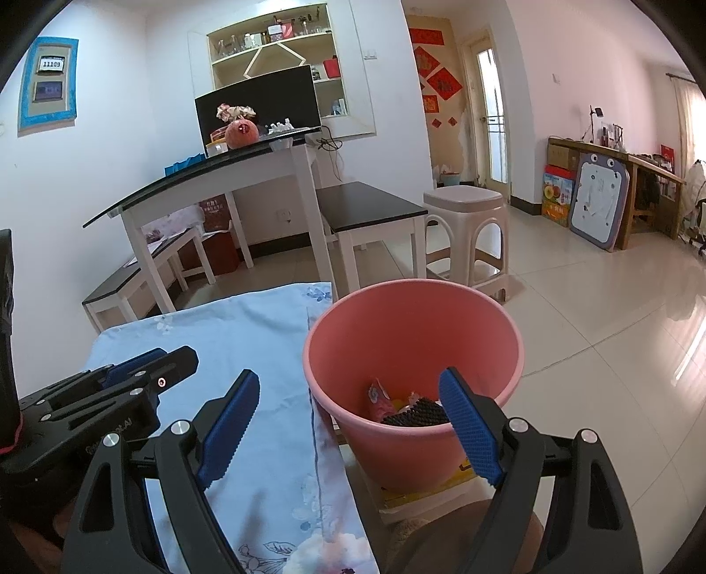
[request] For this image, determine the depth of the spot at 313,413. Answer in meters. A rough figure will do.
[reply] The spot at 313,413 sits about 0.23m away.
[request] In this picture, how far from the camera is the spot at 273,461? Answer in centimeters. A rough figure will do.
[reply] 20cm.
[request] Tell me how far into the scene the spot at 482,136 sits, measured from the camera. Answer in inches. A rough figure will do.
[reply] 100in from the camera.
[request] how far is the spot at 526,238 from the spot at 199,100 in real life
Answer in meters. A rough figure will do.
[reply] Just about 2.36m.
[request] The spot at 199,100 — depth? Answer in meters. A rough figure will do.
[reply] It's 1.12m away.
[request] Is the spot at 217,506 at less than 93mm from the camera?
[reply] Nope
